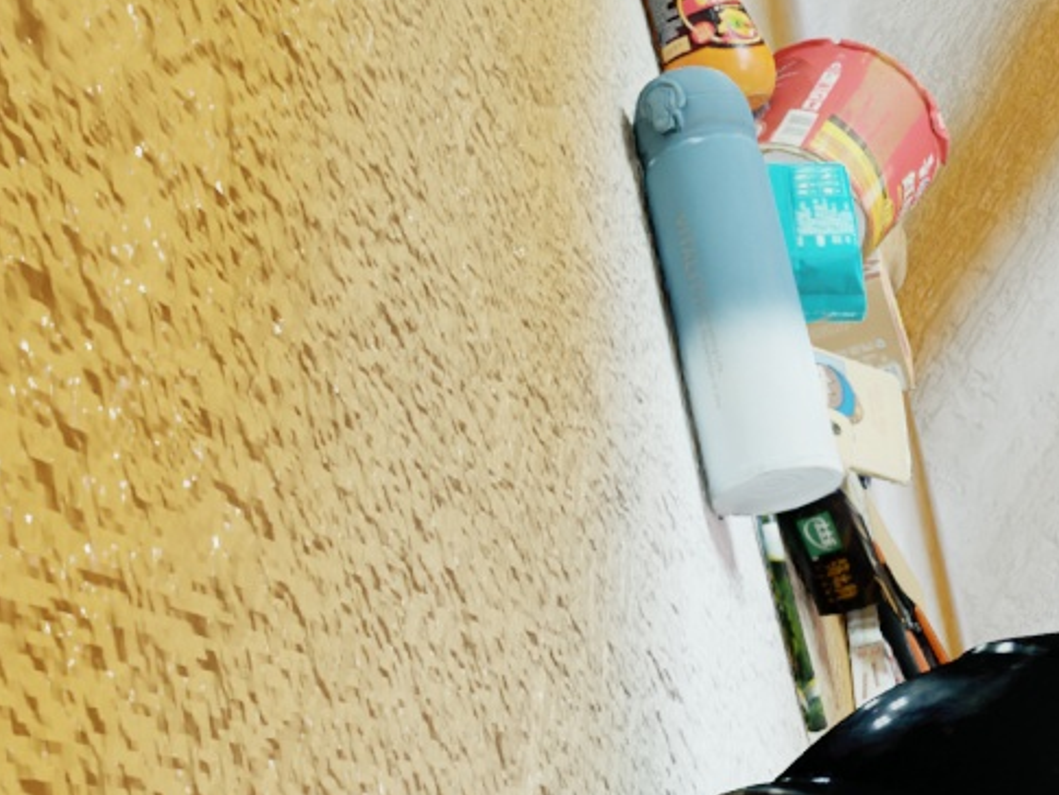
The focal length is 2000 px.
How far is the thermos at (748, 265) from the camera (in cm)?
96.9
